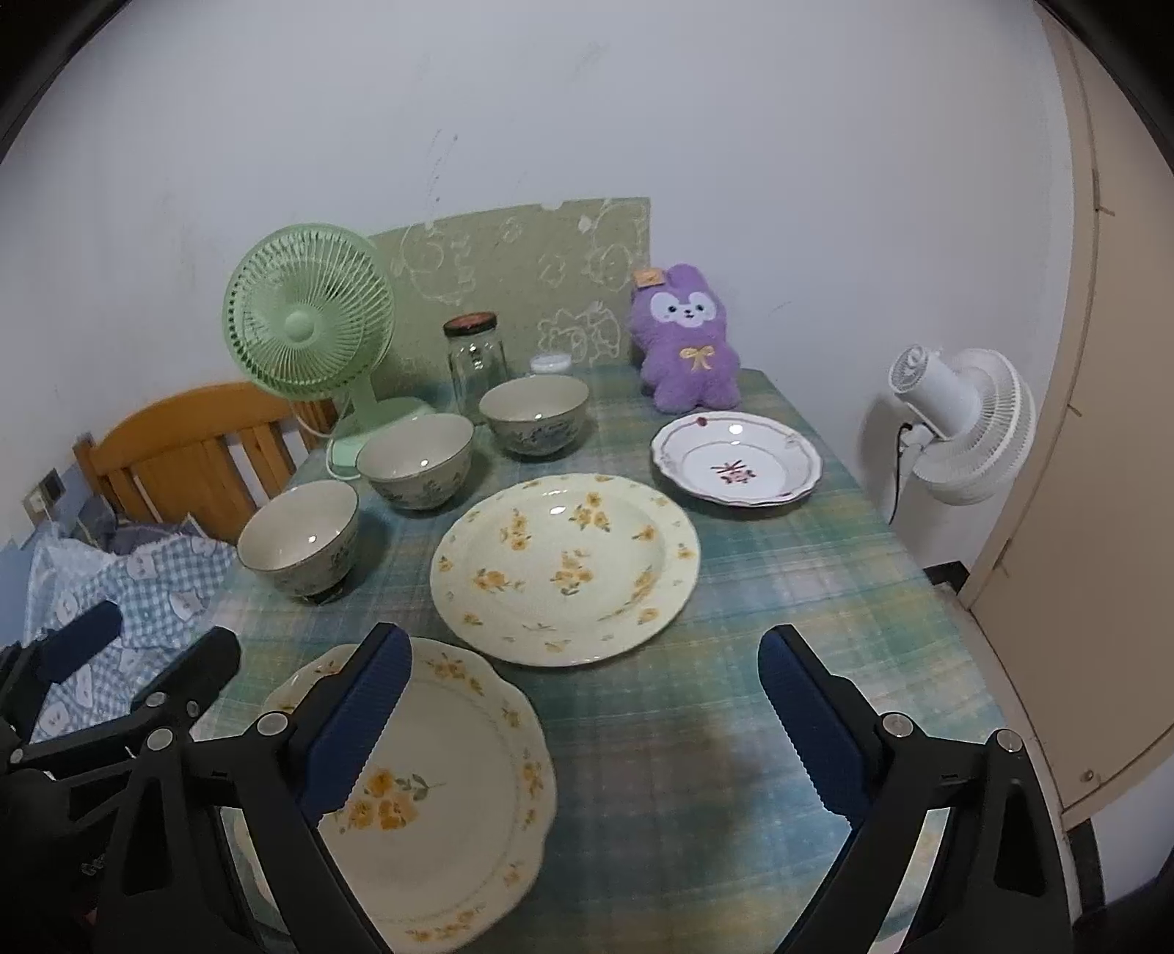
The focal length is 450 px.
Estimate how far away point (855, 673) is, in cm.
26.0
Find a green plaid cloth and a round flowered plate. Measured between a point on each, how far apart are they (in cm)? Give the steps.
Green plaid cloth: at (695, 836), depth: about 19.5 cm
Round flowered plate: at (572, 568), depth: about 36.4 cm
Difference in the image plane: about 14.9 cm
Depth difference = 36.4 - 19.5 = 16.9 cm
Distance = sqrt(difference in the image plane^2 + depth difference^2) = sqrt(14.9^2 + 16.9^2) = 22.5 cm
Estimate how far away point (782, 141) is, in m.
0.466
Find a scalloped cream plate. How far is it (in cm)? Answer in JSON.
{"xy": [731, 459], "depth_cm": 47.2}
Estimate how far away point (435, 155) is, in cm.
47.5
